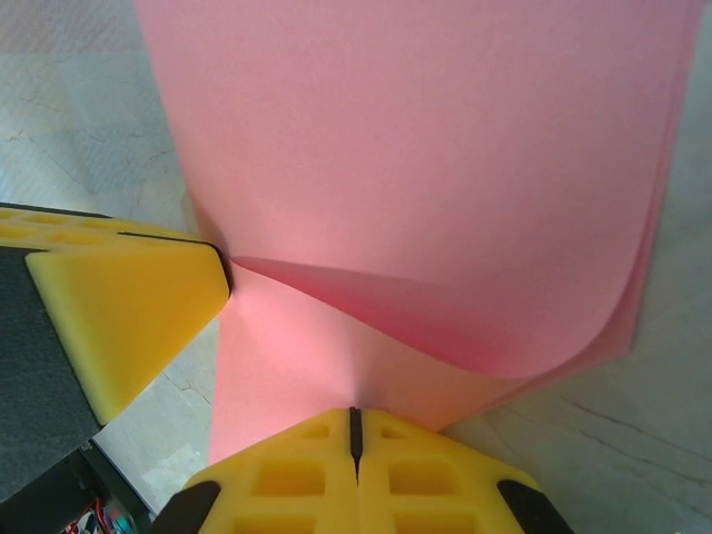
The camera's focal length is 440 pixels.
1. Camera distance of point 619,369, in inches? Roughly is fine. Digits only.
2
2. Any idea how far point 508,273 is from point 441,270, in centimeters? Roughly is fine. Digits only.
1
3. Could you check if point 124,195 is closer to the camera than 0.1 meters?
No
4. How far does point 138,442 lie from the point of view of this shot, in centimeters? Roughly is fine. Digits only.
24
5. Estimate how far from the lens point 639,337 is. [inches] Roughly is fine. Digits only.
2
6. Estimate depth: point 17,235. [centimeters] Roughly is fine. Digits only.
9
